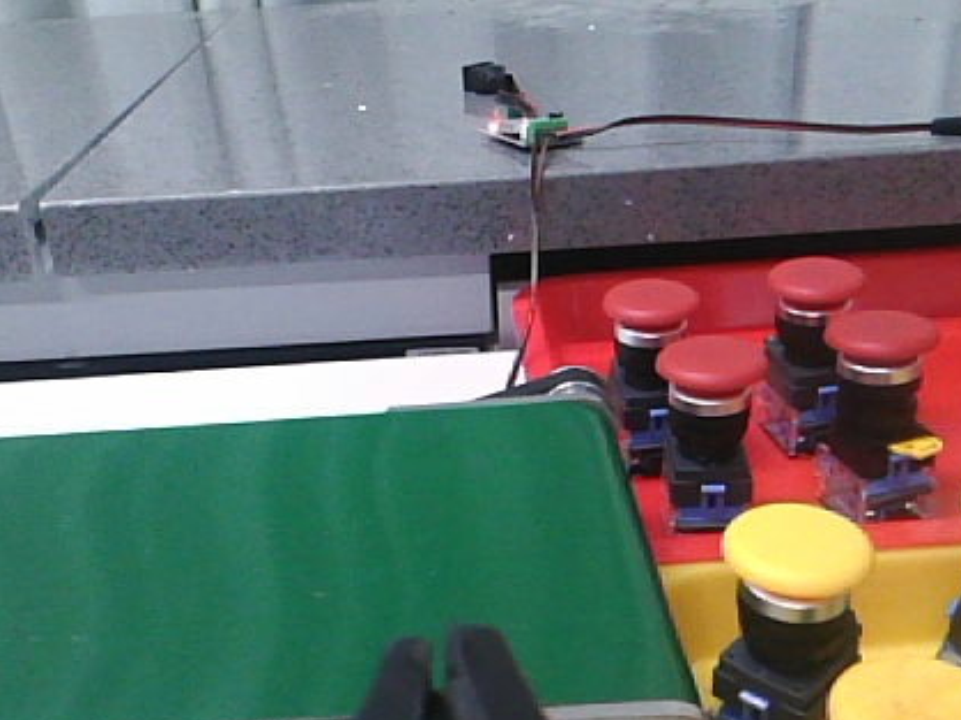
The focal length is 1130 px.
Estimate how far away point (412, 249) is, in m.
0.559
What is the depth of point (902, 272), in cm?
57.0
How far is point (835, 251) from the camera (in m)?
0.569
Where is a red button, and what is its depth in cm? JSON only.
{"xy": [640, 302], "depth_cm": 44.5}
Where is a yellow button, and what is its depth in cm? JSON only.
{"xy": [798, 553], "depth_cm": 29.2}
